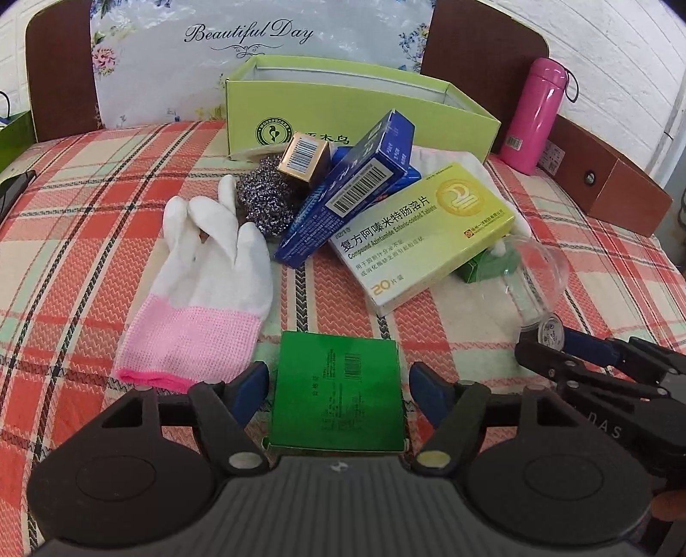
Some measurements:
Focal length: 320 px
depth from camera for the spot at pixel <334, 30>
314 mm
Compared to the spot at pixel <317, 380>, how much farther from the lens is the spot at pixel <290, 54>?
197 mm
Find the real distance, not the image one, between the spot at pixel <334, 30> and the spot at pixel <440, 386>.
428 mm
